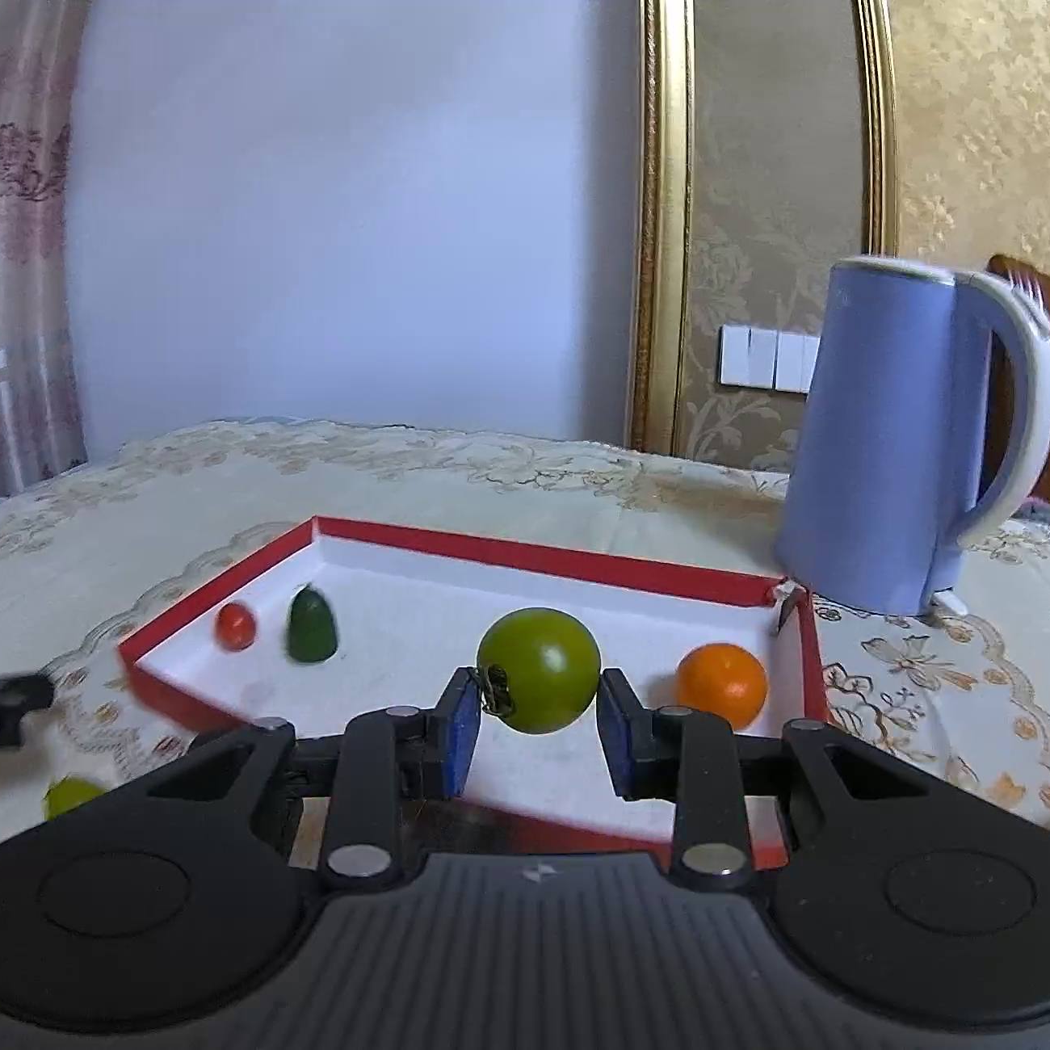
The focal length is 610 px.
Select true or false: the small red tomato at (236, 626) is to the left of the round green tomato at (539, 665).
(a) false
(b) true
b
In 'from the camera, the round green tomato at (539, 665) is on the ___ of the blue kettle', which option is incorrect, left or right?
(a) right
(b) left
a
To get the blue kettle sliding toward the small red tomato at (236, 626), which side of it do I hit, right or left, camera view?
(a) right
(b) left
a
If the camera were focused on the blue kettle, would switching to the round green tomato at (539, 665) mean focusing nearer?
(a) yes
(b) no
a
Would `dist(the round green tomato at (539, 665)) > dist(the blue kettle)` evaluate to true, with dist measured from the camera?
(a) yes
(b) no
b
